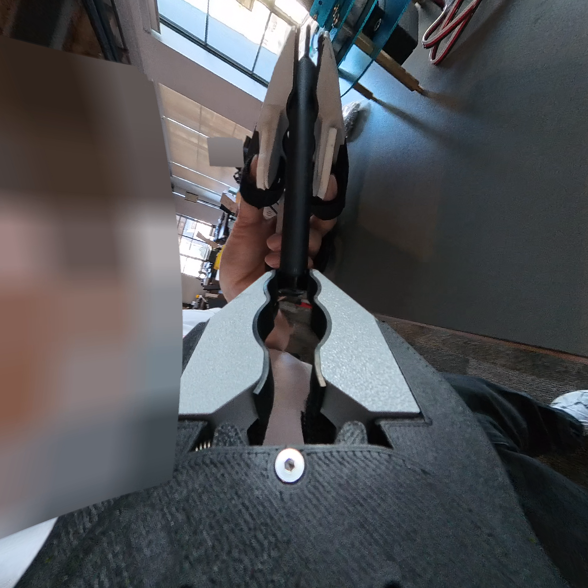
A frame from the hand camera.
real distance the spot at (349,393) to the shoe near (572,404): 121.8cm
the spot at (46,5)–the spot at (151,57) distance: 191.1cm
true distance the spot at (420,139) to the spot at (292,62): 9.6cm
extra camera distance the spot at (139,16) compared to the spot at (46,5): 103.4cm
